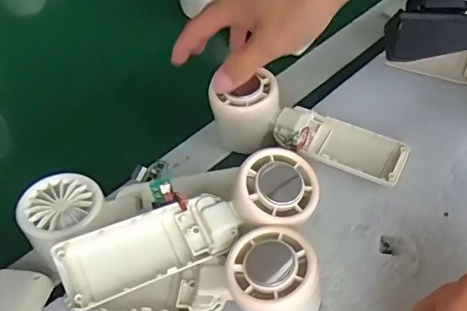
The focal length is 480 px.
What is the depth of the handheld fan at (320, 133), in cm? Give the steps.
Edges: (209, 102), (407, 146)
True size ≈ 16.8 cm
Apparent size = √((407 - 209)² + (146 - 102)²) = 203 px
Distance = focal length × true size / apparent size = 480 × 16.8 / 203 = 39.7 cm
